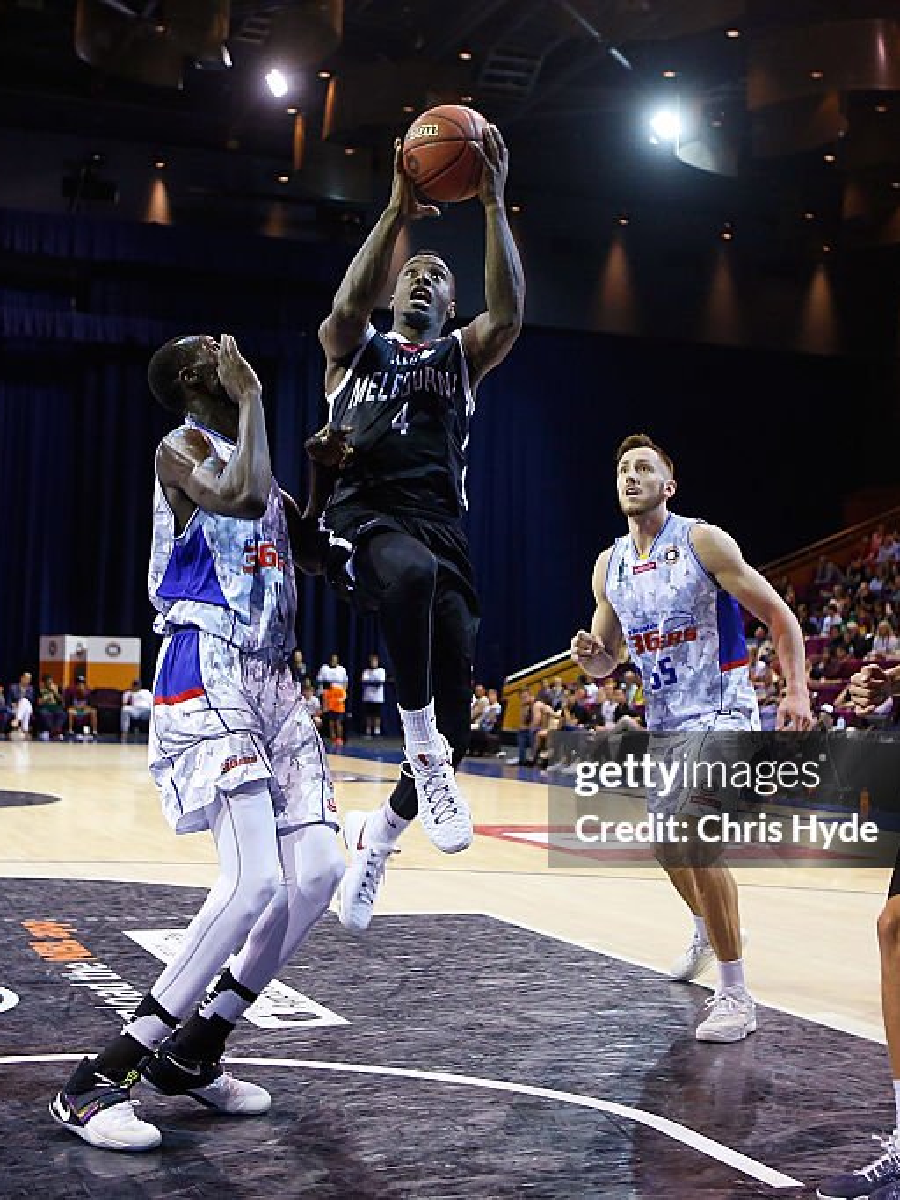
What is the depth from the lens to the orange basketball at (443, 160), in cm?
417.6
